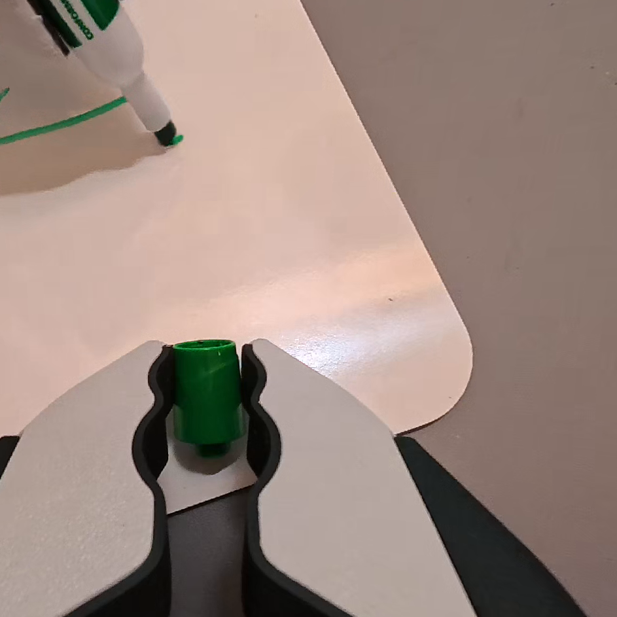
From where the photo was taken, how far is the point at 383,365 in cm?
15.3

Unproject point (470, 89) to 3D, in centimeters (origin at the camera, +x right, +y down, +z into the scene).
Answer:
(4.8, -6.7, 19.4)

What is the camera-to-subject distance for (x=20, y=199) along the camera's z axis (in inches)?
6.22

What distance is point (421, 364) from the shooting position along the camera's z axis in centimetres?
15.4

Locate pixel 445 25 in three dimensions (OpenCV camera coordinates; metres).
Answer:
(0.041, -0.091, 0.203)

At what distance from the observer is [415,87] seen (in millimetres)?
192

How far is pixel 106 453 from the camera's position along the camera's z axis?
83 millimetres

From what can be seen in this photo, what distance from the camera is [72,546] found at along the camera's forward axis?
65mm

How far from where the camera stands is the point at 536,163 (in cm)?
18.6

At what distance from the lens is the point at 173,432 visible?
5.34 inches

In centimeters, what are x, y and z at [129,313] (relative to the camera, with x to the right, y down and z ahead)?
(-5.4, 0.3, 14.9)

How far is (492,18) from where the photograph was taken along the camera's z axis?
0.206 metres
